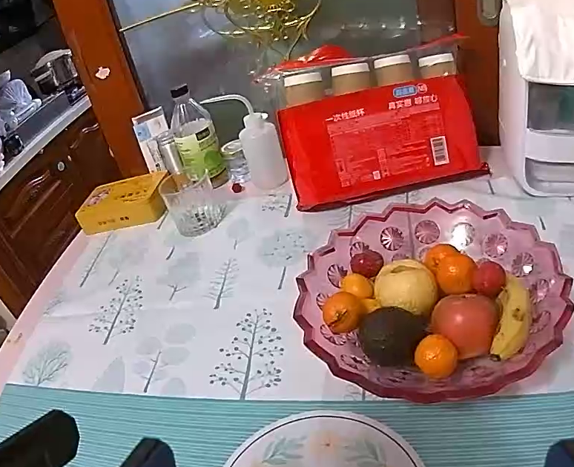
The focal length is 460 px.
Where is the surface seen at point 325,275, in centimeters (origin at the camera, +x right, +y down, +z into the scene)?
(4.2, 4.6, 49.0)

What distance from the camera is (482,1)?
2.030ft

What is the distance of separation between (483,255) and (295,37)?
50.0cm

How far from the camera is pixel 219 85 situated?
835mm

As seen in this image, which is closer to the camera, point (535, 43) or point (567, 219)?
point (535, 43)

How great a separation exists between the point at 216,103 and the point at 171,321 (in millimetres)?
414

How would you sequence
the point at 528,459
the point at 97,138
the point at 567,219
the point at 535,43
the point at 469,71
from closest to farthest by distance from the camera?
the point at 528,459
the point at 535,43
the point at 567,219
the point at 469,71
the point at 97,138

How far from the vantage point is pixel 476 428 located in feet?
1.165

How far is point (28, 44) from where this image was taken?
2034mm

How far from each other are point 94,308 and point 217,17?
20.98 inches

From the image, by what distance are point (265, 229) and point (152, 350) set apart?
0.816 feet

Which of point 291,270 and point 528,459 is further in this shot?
point 291,270

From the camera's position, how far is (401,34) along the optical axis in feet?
2.360

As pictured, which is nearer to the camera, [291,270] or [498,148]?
[291,270]

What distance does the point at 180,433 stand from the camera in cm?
43.5

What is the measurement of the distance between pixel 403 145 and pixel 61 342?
578 millimetres

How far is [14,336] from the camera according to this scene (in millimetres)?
653

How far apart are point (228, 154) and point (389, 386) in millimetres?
564

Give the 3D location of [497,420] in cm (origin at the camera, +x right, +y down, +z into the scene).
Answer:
(19.0, 16.8, 35.5)

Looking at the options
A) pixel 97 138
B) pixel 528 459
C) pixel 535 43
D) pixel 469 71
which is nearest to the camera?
pixel 528 459

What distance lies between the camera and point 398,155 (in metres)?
0.638

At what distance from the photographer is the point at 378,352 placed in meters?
0.389

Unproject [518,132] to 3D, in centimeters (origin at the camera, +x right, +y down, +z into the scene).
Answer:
(30.6, -14.9, 55.2)
